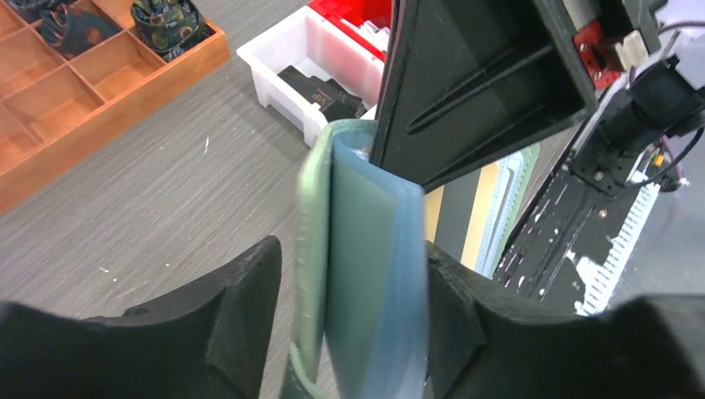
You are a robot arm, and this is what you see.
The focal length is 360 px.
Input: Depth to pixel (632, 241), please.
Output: Its depth is about 18.3 inches.
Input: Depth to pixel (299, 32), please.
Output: Its depth is about 19.1 inches.
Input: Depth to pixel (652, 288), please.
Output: Its depth is about 17.4 inches.
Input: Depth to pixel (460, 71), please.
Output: Its depth is about 4.4 inches.
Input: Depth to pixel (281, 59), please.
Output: Its depth is about 19.3 inches.
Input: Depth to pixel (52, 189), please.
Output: Its depth is about 16.7 inches.
